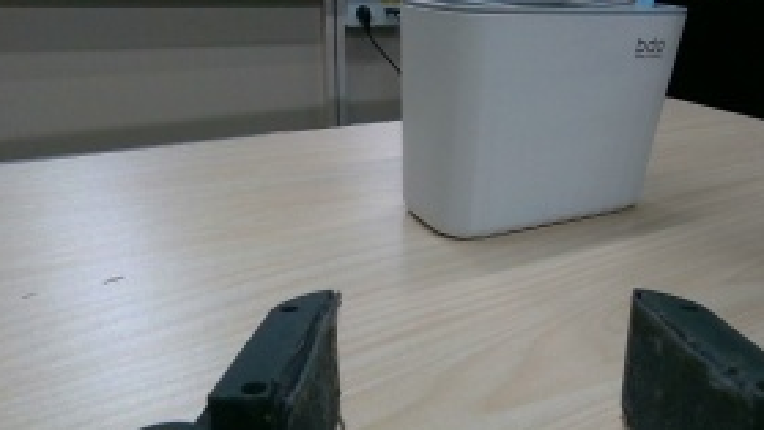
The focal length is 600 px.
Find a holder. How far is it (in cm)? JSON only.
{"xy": [532, 113], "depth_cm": 29.0}
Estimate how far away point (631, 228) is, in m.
0.342
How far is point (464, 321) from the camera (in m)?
0.247
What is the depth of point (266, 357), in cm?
7.9
